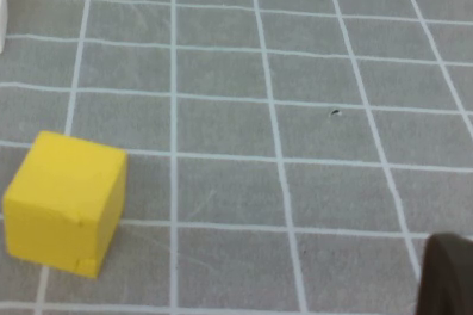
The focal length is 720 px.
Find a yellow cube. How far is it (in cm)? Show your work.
Position in the image: (66, 195)
Opposite edges: (46, 264), (80, 139)
Size in the image = √((80 − 46)² + (264 − 139)²) = 130 px
True size ≈ 4.7 cm
Distance from the camera = focal length × true size / size in the image = 720 × 4.7 / 130 = 26.0 cm
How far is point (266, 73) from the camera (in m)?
0.37
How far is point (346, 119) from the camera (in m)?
0.35
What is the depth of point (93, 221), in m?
0.25
